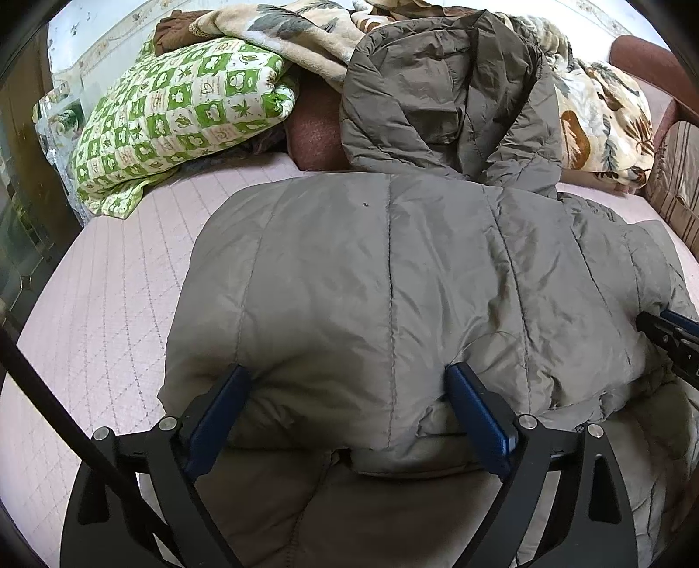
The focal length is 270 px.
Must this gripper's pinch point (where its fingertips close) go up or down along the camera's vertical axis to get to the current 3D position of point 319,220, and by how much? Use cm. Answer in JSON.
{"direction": "up", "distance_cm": 7.4}

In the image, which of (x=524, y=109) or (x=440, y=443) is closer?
(x=440, y=443)

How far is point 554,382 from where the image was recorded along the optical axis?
3.30 inches

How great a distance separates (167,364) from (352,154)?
0.842 feet

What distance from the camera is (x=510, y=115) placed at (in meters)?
0.234

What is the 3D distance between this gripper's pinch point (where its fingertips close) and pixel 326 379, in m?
0.034

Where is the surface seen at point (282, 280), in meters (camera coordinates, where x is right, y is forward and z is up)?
(-0.030, 0.123, 0.005)

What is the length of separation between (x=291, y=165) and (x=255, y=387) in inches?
15.28

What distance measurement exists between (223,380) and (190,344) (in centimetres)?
3.9

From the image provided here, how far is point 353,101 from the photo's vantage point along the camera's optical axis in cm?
23.0

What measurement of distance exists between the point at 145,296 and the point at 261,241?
17.3 centimetres

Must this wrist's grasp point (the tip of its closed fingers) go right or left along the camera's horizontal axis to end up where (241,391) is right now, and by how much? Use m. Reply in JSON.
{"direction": "left", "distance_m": 0.042}

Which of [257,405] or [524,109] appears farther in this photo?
[524,109]

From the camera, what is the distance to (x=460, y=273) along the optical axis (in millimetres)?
122

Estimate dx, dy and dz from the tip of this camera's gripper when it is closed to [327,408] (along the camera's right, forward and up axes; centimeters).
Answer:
(-0.7, -3.7, -0.9)

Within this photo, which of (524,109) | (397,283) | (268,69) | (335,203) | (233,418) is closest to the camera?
(233,418)

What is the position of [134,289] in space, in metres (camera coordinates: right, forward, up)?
(-0.232, 0.226, 0.003)

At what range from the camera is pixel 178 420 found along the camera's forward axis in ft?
0.222

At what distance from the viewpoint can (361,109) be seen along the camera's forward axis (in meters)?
0.233

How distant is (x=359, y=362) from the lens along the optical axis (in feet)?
0.321

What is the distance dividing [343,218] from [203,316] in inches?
3.55

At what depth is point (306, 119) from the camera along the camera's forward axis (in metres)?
0.351

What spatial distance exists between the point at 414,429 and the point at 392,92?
1.021 feet

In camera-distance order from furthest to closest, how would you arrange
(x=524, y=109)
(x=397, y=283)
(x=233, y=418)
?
(x=524, y=109), (x=397, y=283), (x=233, y=418)

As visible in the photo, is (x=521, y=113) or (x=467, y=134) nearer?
(x=521, y=113)

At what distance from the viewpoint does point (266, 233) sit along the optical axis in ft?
0.495

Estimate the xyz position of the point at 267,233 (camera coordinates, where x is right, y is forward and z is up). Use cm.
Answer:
(-4.7, 15.1, 3.4)
